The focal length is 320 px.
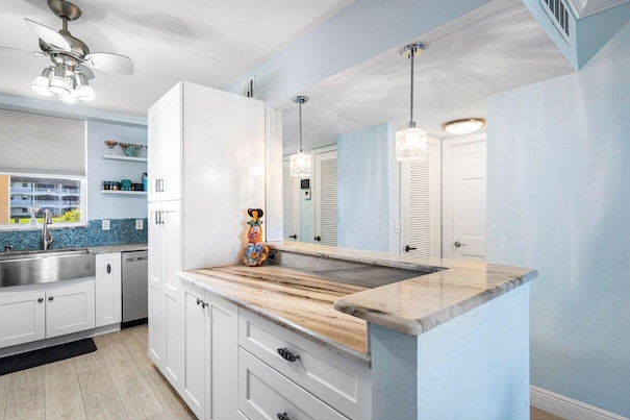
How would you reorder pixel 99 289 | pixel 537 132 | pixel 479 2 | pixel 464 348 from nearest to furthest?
pixel 464 348
pixel 479 2
pixel 537 132
pixel 99 289

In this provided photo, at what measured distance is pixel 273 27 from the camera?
2096mm

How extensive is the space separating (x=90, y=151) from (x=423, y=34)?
388cm

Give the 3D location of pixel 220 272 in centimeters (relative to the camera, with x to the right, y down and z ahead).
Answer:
(-62, 41, 206)

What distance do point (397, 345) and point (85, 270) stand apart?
343 cm

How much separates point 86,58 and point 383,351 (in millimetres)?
2341

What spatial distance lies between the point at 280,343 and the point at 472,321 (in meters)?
0.69

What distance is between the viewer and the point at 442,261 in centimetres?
163

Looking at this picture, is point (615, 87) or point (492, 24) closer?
point (492, 24)

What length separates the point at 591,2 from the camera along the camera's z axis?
1802mm

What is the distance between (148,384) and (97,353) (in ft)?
2.96

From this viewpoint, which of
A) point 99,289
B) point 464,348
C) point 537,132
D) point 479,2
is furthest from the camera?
point 99,289

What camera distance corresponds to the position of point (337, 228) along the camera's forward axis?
3.96 meters

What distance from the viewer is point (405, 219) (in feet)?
11.2

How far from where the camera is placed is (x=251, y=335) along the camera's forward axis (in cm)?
141

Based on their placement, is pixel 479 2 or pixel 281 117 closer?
pixel 479 2

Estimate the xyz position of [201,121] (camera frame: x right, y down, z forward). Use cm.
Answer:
(-77, -60, 216)

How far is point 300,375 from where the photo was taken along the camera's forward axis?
1.12 metres

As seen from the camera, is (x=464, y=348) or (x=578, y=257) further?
(x=578, y=257)

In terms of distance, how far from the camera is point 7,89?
299 centimetres

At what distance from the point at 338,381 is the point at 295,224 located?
3.88 m

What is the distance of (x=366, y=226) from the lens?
3.55 meters

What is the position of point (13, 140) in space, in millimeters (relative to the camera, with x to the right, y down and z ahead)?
(-3162, -730, 3302)
